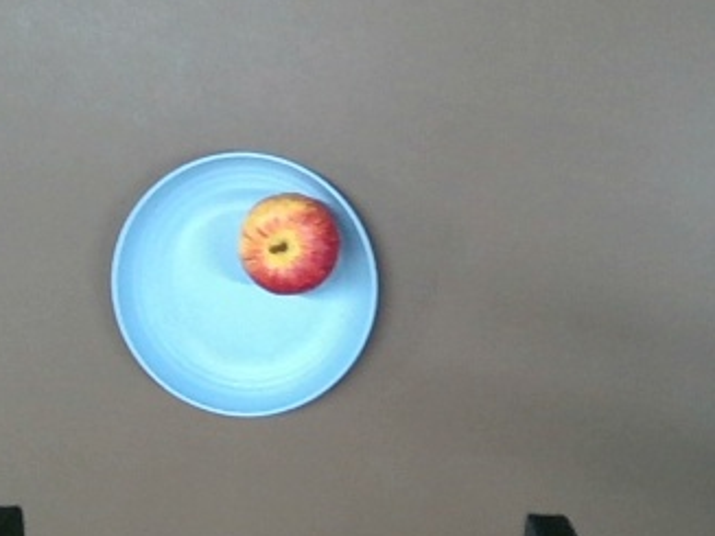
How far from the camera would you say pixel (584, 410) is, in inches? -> Approximately 26.0 in.
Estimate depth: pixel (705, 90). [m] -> I'd estimate 0.625 m.
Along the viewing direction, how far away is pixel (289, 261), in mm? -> It's roughly 591 mm from the lens.
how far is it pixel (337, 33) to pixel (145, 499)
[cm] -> Around 39.9 cm, point to point.
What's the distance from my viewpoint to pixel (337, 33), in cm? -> 63.0 cm.
